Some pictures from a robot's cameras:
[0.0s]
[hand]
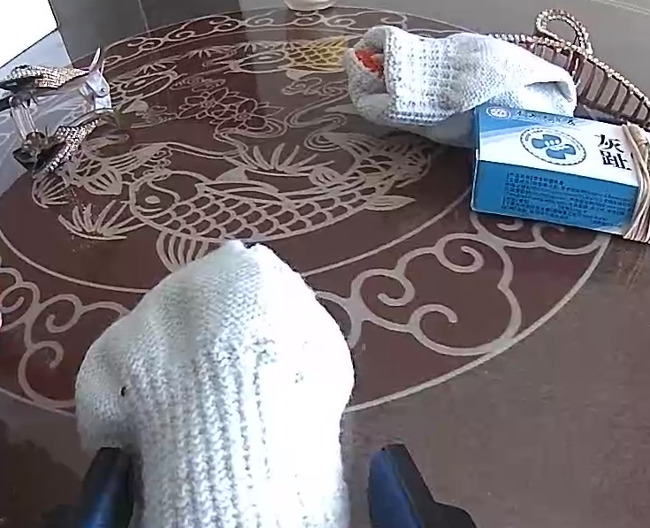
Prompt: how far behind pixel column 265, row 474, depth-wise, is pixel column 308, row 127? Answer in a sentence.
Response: The distance from the camera to pixel column 308, row 127 exceeds that to pixel column 265, row 474 by 15.8 cm.

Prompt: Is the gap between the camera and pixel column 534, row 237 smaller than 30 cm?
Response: Yes.

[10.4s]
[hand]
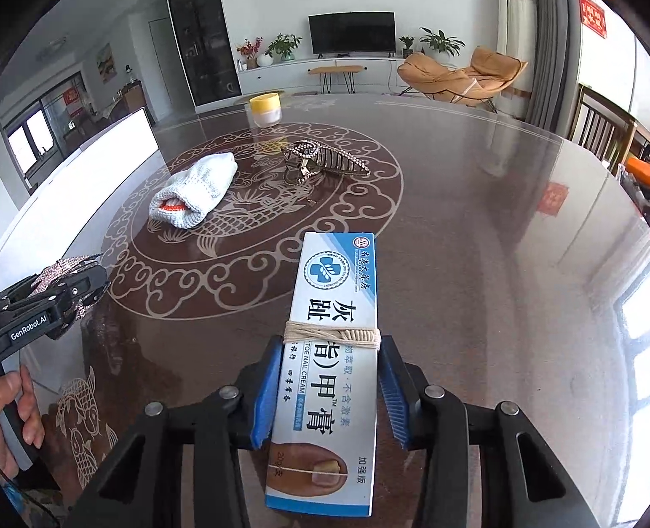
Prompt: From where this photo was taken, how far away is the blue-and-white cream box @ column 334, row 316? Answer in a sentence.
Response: The distance from the camera to the blue-and-white cream box @ column 334, row 316 is 11.3 cm.

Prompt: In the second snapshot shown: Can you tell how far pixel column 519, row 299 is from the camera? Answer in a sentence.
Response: The distance between the lens and pixel column 519, row 299 is 13.3 cm.

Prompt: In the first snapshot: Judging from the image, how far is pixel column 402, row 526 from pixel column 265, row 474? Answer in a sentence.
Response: Pixel column 402, row 526 and pixel column 265, row 474 sit about 2.6 cm from each other.

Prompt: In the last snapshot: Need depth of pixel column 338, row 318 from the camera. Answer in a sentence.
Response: The z-distance from the camera to pixel column 338, row 318 is 11.2 cm.

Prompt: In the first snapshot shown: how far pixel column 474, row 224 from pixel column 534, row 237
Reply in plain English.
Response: Straight-line distance, pixel column 474, row 224 to pixel column 534, row 237: 2.2 cm.

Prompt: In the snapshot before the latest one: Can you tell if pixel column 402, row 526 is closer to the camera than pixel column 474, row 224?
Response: Yes.

